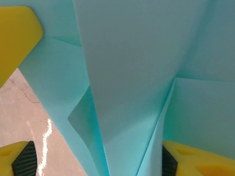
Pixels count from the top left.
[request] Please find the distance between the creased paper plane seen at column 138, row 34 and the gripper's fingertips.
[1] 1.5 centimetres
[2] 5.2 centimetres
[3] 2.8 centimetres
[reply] [2]
